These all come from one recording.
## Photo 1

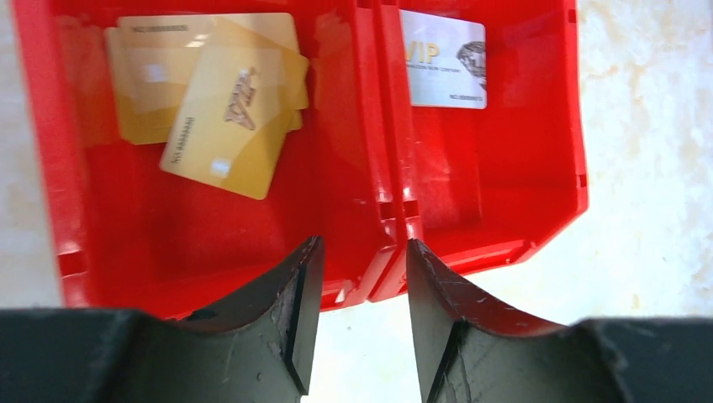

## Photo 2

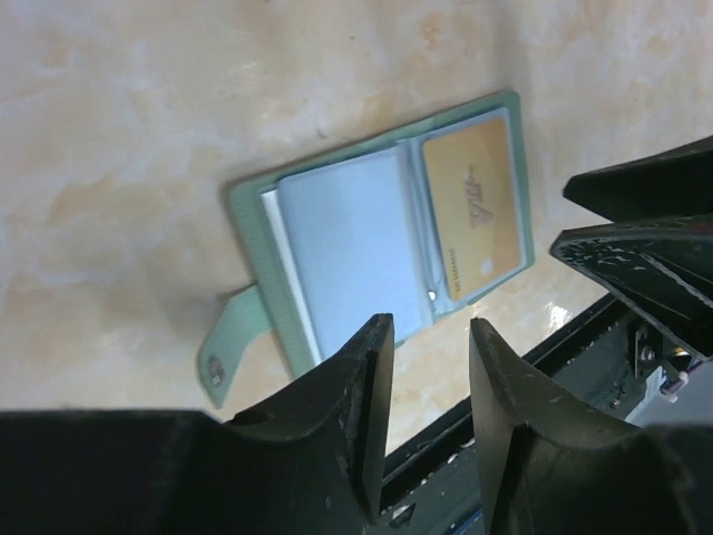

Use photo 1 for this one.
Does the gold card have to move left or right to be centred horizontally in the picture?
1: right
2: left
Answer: 1: right
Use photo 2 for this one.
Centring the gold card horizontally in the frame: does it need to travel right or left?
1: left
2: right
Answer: 1: left
